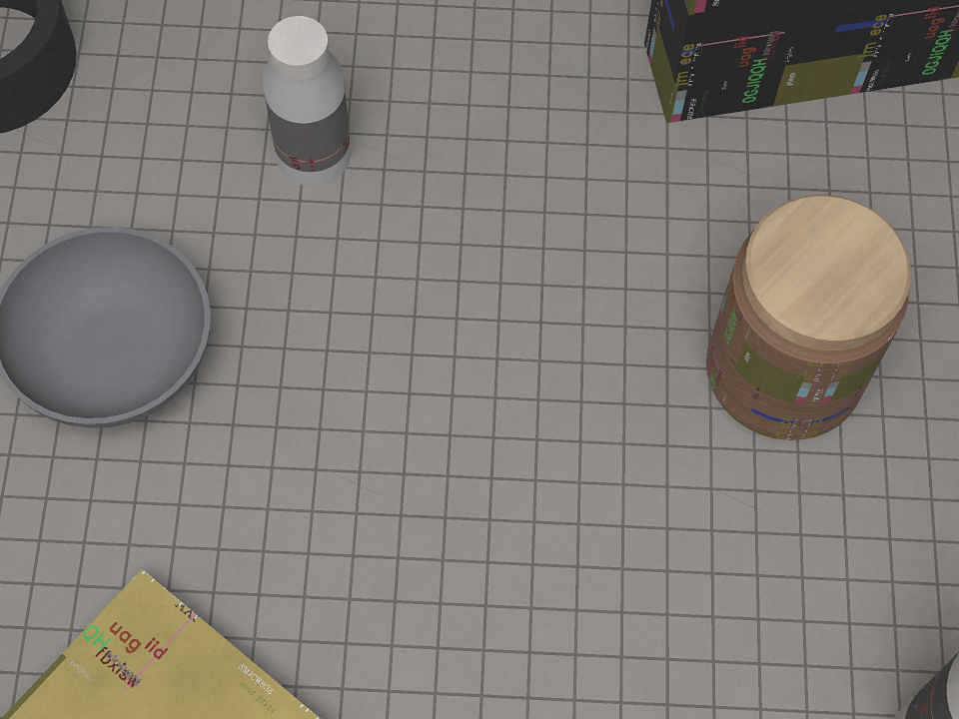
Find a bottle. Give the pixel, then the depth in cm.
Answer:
[306, 103], 87.6 cm

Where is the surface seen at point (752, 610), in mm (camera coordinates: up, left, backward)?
(-125, -136, -849)

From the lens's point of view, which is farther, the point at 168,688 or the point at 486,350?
the point at 486,350

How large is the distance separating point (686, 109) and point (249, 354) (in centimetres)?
28.0

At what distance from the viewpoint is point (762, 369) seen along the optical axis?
2.701 ft

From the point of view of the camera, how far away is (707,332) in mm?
913

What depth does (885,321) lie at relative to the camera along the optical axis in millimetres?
784

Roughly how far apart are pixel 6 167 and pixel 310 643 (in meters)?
0.324

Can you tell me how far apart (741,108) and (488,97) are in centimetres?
14.3

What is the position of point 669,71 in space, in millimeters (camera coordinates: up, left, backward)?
(158, -104, -938)

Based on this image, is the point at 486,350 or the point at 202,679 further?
the point at 486,350

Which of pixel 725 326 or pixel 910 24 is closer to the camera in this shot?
pixel 725 326

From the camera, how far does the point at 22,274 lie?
88.5 cm

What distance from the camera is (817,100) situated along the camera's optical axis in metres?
0.976

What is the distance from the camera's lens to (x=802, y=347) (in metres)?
0.794

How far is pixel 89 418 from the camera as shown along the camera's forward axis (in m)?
0.849

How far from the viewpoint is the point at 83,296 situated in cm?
90.9

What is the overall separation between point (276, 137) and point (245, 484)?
0.189 meters
